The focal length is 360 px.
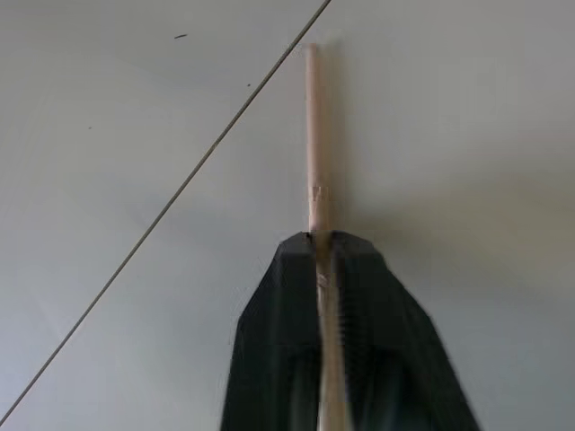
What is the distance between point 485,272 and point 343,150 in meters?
0.05

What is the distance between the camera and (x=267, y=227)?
0.11 metres

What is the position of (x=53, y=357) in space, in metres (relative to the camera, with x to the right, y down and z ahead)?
(-0.087, 0.052, 0.129)

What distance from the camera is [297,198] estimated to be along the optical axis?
4.19 inches

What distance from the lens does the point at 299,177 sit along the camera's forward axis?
10.7 centimetres

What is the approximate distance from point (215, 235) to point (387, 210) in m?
0.05

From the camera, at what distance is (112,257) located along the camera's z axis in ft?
0.41

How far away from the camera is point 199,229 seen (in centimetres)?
11.6

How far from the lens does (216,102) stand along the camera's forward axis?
11.6cm

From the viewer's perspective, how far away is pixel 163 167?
0.395ft

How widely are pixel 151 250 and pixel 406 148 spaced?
8.9 cm

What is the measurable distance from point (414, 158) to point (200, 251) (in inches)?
2.83

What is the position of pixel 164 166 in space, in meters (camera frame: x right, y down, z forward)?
(-0.042, -0.018, 0.120)

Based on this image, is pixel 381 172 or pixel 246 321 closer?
pixel 246 321

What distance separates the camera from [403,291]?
73 millimetres

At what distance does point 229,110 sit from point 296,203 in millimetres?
38

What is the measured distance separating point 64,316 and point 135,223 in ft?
0.15

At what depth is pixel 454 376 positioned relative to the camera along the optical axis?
2.40 inches

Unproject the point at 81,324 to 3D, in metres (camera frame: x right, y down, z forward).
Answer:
(-0.075, 0.039, 0.127)

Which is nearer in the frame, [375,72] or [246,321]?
[246,321]
